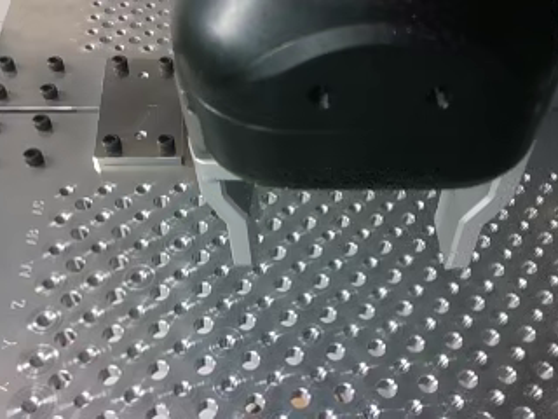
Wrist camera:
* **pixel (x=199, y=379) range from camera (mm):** 233
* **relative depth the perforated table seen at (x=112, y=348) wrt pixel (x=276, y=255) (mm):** -47
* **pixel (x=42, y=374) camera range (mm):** 230
